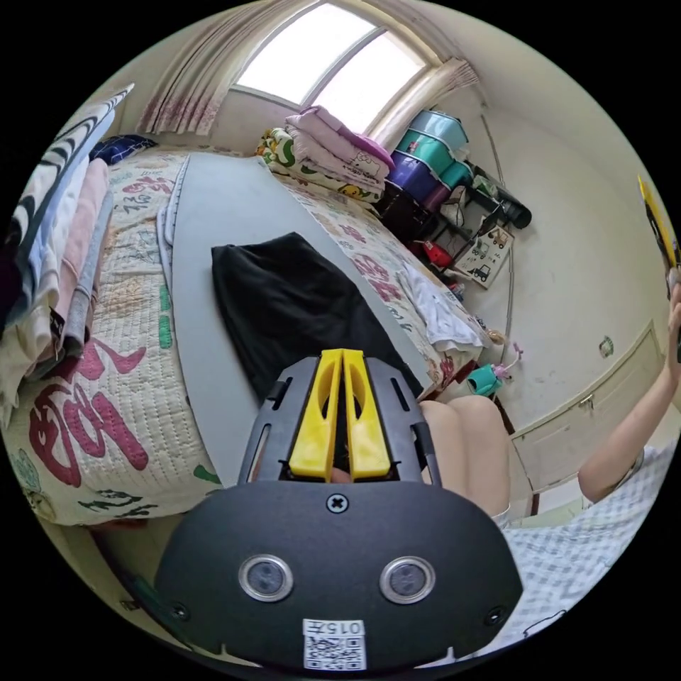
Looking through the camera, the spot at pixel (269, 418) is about 7.6 cm away.
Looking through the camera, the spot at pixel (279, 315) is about 25.8 cm away.
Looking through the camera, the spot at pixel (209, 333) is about 21.6 cm away.
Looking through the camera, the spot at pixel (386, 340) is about 35.0 cm away.
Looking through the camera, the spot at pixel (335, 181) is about 107.7 cm away.
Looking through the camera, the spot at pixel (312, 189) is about 103.1 cm away.
